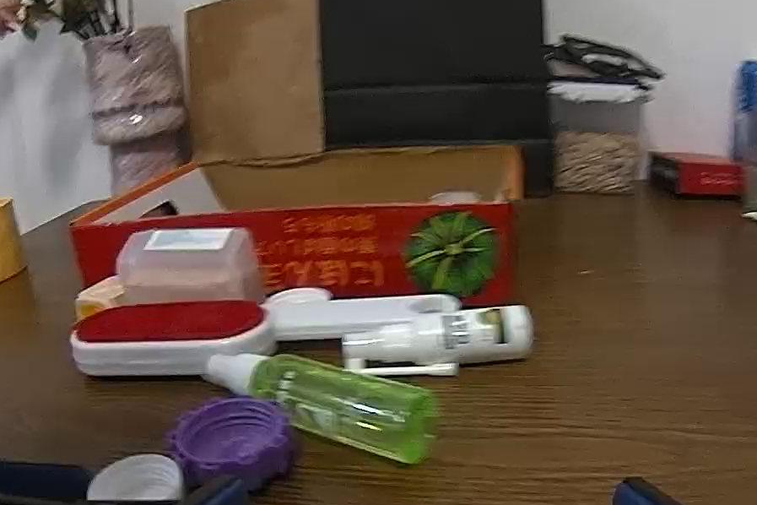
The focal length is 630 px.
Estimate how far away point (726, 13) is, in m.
0.646
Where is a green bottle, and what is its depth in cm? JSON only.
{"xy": [387, 418], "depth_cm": 25.4}
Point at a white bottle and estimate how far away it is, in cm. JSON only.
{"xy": [495, 333], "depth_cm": 32.6}
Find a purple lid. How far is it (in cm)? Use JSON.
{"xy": [237, 437], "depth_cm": 25.3}
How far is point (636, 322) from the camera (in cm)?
38.0
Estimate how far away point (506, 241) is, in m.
0.383
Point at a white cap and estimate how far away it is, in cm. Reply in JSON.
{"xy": [232, 372], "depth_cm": 30.1}
